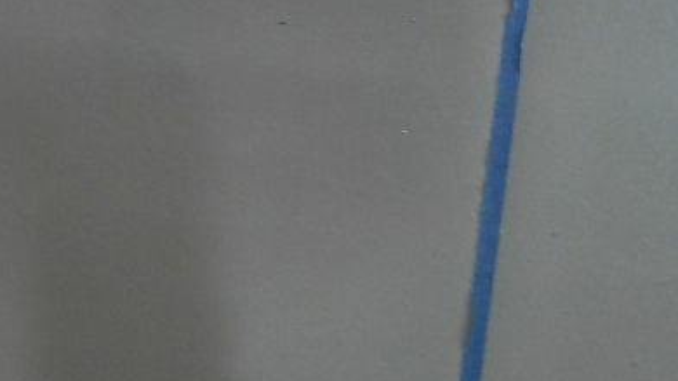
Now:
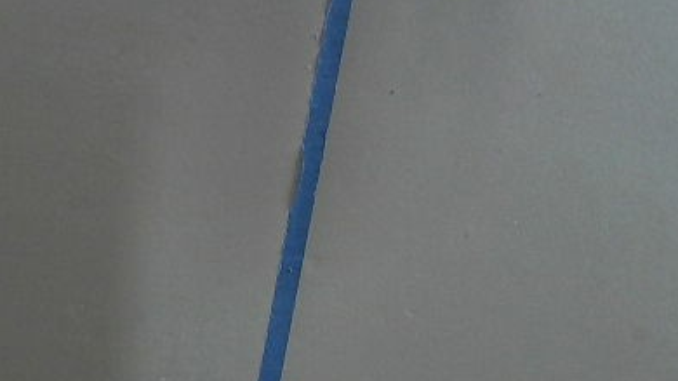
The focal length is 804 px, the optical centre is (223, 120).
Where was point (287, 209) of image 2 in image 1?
[461, 348]
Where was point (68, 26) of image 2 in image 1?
[247, 189]
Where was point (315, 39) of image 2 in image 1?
[477, 188]
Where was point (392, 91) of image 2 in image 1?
[553, 233]
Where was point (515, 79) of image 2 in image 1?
[671, 215]
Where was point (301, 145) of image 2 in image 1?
[471, 287]
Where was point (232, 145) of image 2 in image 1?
[405, 291]
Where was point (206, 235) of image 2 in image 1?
[385, 377]
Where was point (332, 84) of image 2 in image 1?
[497, 229]
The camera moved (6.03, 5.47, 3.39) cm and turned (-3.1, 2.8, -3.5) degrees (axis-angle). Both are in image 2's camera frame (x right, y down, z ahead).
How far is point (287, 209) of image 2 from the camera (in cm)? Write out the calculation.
In image 1: (461, 348)
Lens distortion: small
Corrected for the turn = (461, 348) rotated by (3.1, -2.8, 3.5) degrees = (403, 312)
Disparity in x = 403 - 287 = 116 px
Pixels from centre = 403 - 223 = 180 px
Depth = (focal length * move right - pixels from centre * move ahead) / disparity = (804 * 6.03 - 180 * 3.39) / 116 = (4848.12 - 610.2) / 116 = 4237.92 / 116 = 36.5 cm
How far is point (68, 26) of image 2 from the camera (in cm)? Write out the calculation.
In image 1: (247, 189)
Lens distortion: small
Corrected for the turn = (247, 189) rotated by (3.1, -2.8, 3.5) degrees = (205, 145)
Disparity in x = 205 - 68 = 137 px
Pixels from centre = 205 - 223 = -18 px
Depth = (focal length * move right - pixels from centre * move ahead) / disparity = (804 * 6.03 - (-18) * 3.39) / 137 = (4848.12 - (-61.02)) / 137 = 4909.14 / 137 = 35.8 cm
